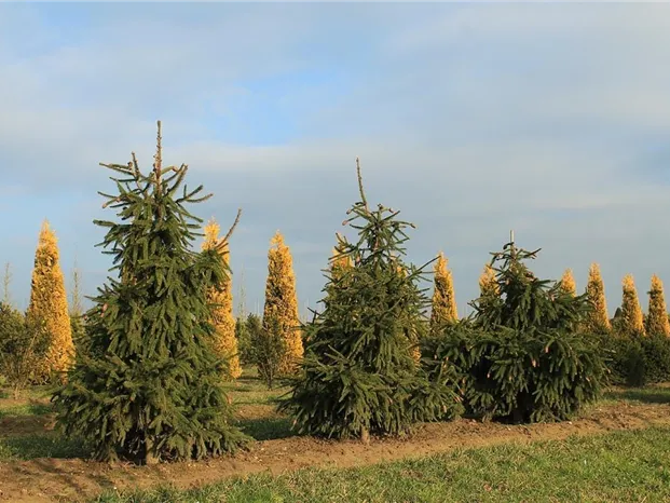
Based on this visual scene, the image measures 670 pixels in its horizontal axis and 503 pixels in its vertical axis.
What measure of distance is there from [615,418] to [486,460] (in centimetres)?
402

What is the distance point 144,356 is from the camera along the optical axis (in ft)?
24.2

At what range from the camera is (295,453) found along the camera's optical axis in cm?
819

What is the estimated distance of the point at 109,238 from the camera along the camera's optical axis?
7.71 metres

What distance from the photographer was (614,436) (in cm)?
958

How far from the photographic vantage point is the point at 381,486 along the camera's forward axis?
6.67m

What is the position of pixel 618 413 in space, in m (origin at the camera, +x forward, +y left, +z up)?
(11.42, -4.72, -2.70)

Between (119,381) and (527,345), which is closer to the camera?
(119,381)

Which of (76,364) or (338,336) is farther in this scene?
(338,336)

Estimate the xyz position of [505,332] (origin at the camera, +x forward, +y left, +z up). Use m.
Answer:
(10.68, -2.66, -1.27)

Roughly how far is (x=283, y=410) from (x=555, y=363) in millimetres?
4093

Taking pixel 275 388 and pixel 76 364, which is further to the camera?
pixel 275 388

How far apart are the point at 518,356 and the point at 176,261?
18.3ft

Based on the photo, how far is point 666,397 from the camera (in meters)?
16.1

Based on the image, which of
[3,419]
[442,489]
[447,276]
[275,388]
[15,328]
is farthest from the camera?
[447,276]

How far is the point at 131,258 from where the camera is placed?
7797mm

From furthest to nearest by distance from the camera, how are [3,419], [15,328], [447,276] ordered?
1. [447,276]
2. [15,328]
3. [3,419]

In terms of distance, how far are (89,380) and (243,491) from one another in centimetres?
233

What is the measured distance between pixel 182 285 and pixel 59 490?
2464mm

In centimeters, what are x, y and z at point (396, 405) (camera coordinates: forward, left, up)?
(901, -81, -203)

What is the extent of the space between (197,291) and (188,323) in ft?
1.45

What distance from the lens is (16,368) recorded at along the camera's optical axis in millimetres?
15590

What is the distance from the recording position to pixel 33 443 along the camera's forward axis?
31.9 ft
